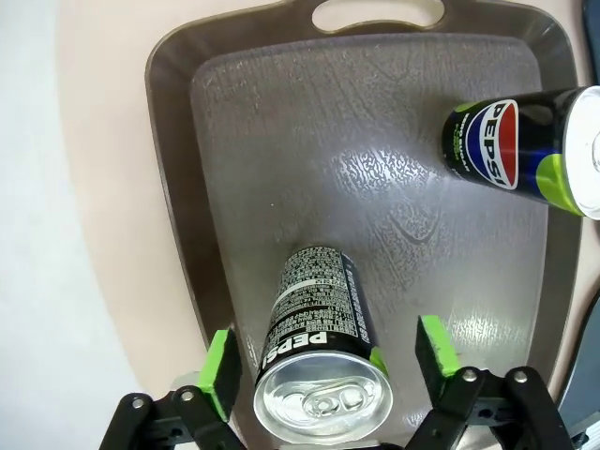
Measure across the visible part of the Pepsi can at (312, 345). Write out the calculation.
True size ≈ 4.4 cm
Endpoints: (264, 345), (375, 345)
Size in the image = 375 − 264 = 111 px
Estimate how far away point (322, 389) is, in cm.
11.4
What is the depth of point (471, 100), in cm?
19.1
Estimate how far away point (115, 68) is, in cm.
18.0
